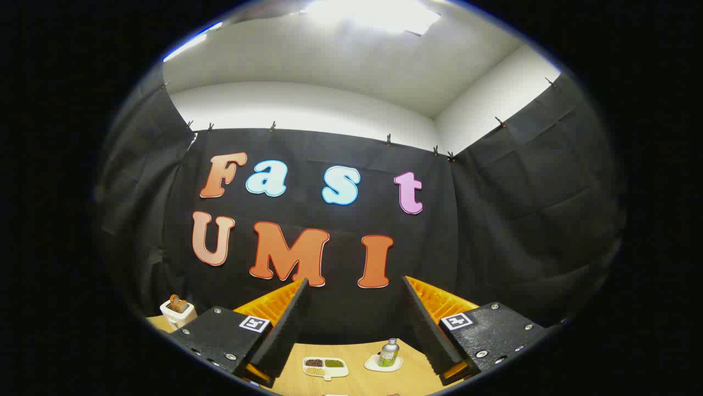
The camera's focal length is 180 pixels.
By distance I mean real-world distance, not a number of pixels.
spatial distance the spot at pixel <279, 168> to the spot at pixel <440, 187> - 1013 millimetres
sensor-to-spot at pixel <429, 153> distance - 1226 millimetres
distance from camera to the spot at pixel <340, 270> - 765 millimetres
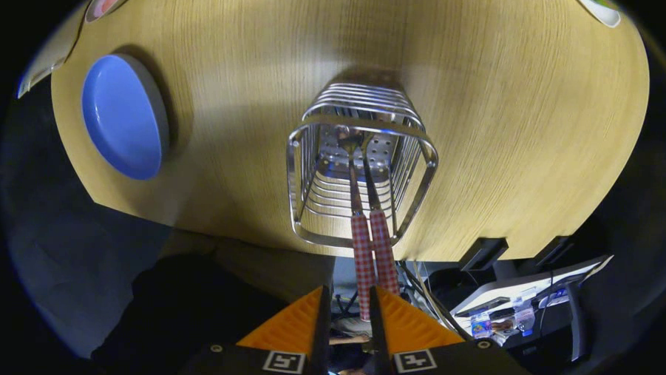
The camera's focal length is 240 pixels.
spatial distance the round light wooden table at <461, 101> to the spot at pixel <435, 138> - 47 millimetres
sensor-to-spot at pixel <321, 233> distance - 332 millimetres
distance from camera to the round light wooden table at <461, 101> - 169 millimetres
